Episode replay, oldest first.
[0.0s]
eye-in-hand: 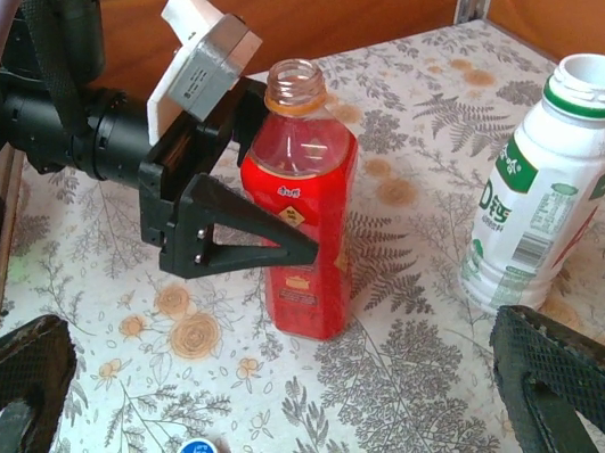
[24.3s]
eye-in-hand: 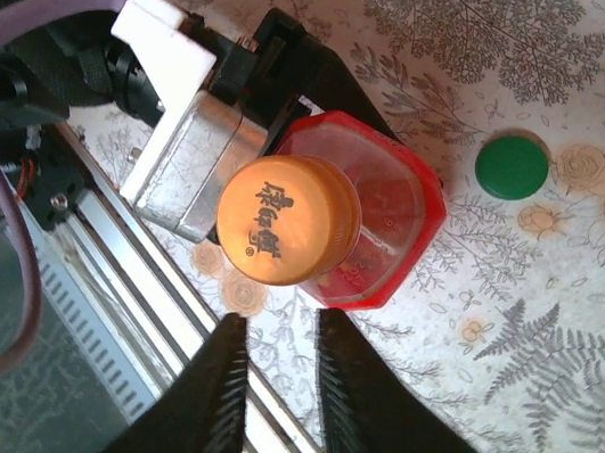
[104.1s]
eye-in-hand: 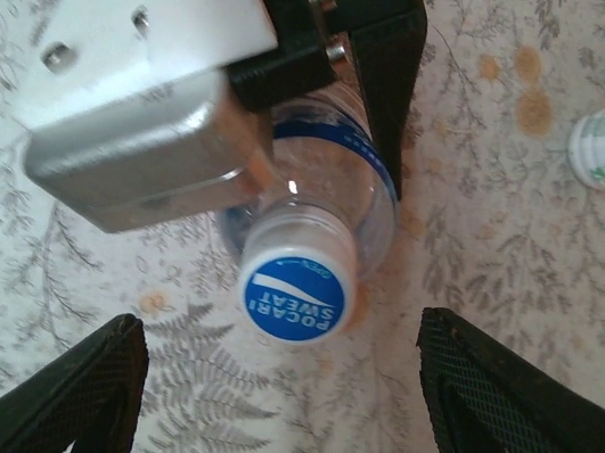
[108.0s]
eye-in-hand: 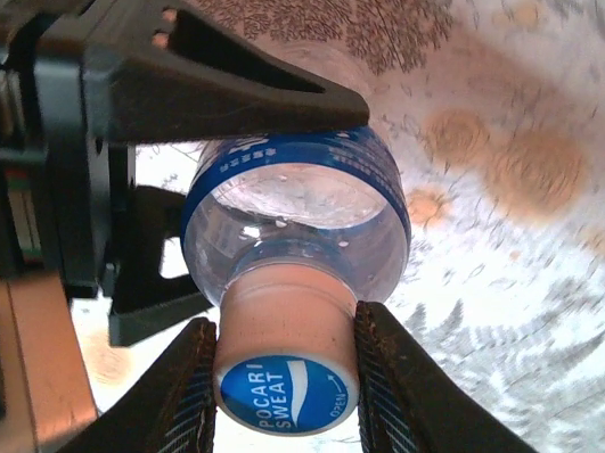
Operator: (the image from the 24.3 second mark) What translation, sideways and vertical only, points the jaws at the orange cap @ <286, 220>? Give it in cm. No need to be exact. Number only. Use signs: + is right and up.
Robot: [0, 2]
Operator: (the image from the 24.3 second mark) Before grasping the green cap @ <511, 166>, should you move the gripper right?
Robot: Yes
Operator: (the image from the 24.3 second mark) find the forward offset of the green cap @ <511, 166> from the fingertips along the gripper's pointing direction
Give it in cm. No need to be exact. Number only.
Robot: 18
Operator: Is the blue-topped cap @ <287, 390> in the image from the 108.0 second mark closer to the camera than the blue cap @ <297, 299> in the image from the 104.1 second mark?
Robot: Yes
